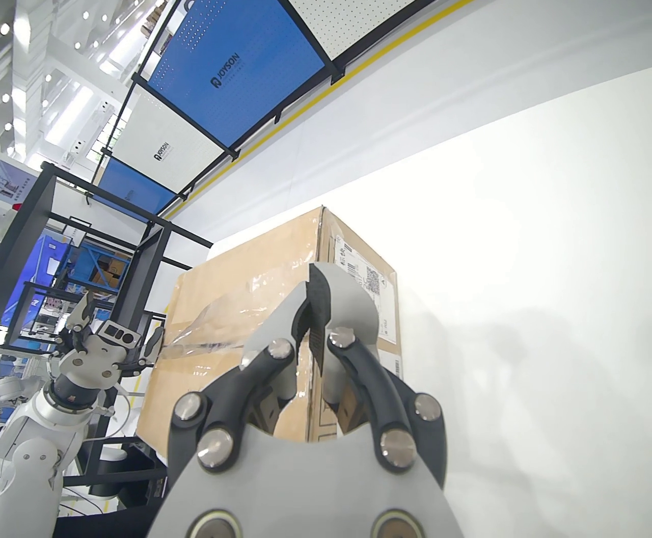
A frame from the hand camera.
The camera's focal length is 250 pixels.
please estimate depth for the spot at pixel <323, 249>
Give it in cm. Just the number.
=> 22.4
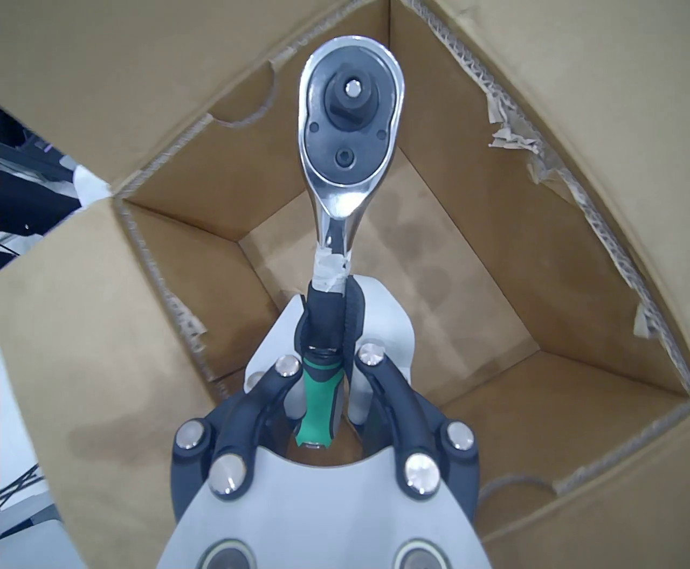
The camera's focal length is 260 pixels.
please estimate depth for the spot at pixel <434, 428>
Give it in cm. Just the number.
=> 6.9
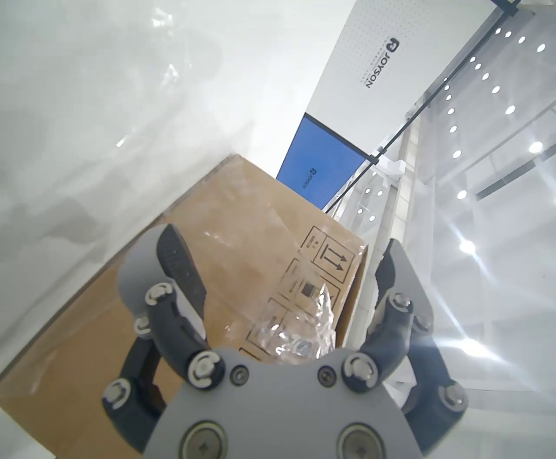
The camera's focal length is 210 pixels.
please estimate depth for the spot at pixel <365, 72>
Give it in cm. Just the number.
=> 179.8
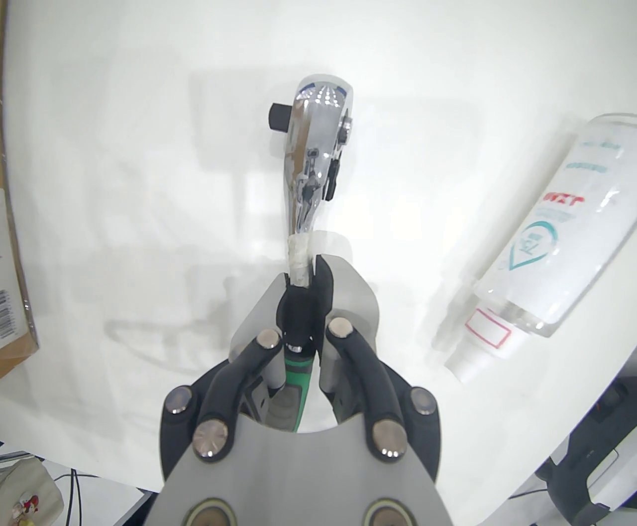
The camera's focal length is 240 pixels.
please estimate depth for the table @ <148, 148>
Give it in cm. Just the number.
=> 12.0
